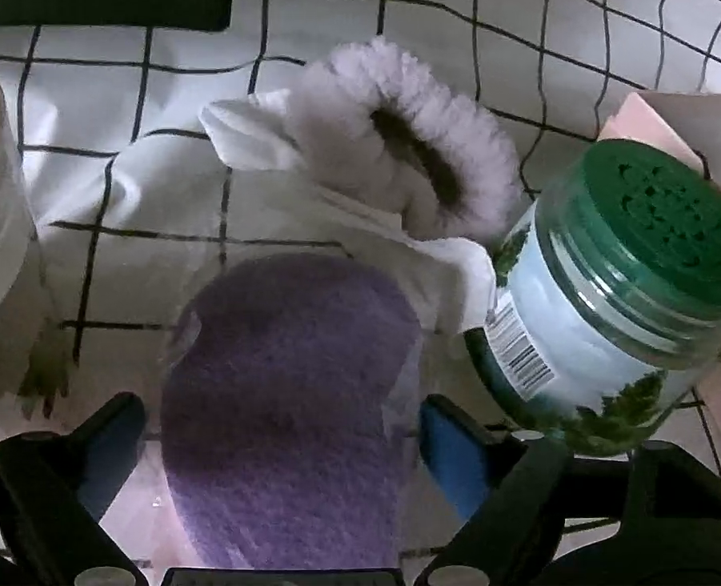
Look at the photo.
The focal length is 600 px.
The picture puts point (x=608, y=74) at a depth of 27 cm.
distance from point (x=433, y=94) to point (x=608, y=74) is roughly 16 cm
The camera is separated from point (x=220, y=365) by 13 cm.
Of point (x=66, y=31) and point (x=433, y=94), the camera is closer to point (x=433, y=94).
Out of point (x=5, y=120) and point (x=292, y=185), closest to the camera is point (x=5, y=120).
